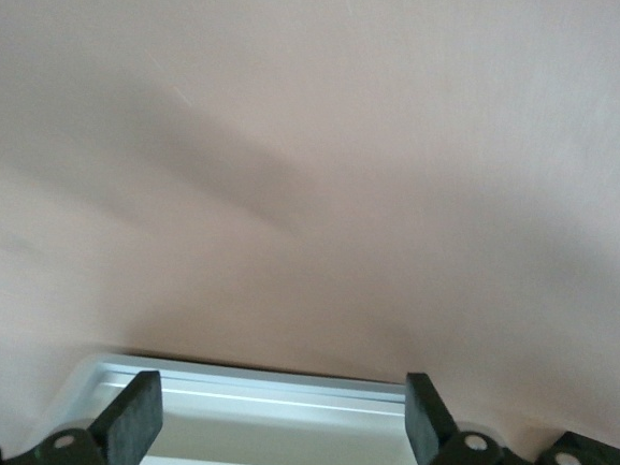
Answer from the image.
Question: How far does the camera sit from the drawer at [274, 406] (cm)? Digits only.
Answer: 32.9

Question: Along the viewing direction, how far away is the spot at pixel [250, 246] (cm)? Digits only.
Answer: 29.3

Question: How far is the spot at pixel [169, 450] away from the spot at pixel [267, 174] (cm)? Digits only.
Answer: 26.1

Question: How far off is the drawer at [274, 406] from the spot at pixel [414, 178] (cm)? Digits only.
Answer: 20.7

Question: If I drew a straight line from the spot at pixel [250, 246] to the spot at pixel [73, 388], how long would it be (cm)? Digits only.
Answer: 16.6

